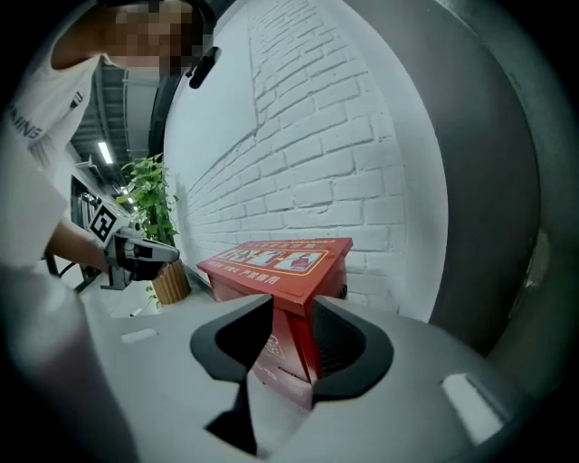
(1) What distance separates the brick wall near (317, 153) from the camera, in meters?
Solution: 0.323
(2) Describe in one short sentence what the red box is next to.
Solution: The red box is next to a white brick wall.
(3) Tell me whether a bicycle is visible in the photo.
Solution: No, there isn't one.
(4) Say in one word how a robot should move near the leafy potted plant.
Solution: Gently
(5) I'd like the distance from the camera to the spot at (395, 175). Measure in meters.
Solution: 0.231
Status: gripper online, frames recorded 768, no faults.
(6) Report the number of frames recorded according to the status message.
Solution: 768 frames
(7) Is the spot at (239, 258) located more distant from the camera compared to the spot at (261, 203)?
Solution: no
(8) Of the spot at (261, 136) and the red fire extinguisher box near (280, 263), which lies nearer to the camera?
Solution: red fire extinguisher box near (280, 263)
